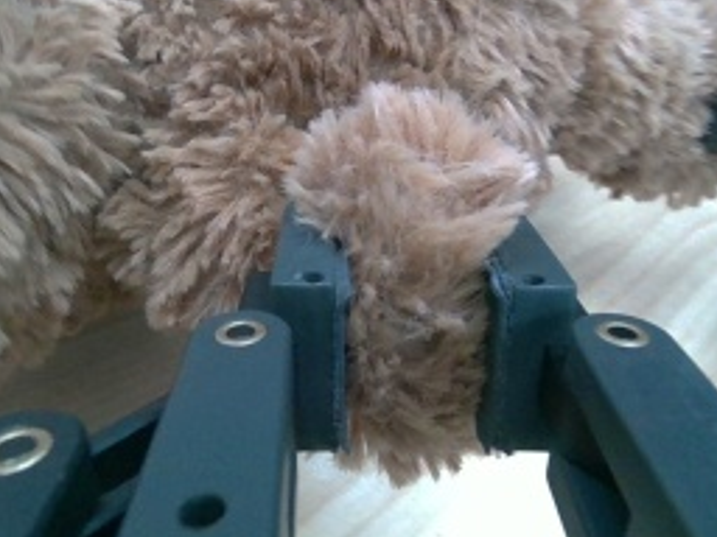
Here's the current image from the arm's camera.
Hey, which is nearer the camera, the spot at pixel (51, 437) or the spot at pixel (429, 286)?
spot at pixel (51, 437)
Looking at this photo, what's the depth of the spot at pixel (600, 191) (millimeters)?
273
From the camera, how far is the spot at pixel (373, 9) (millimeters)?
123
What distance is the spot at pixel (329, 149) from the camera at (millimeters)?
97
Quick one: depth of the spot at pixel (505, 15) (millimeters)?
145
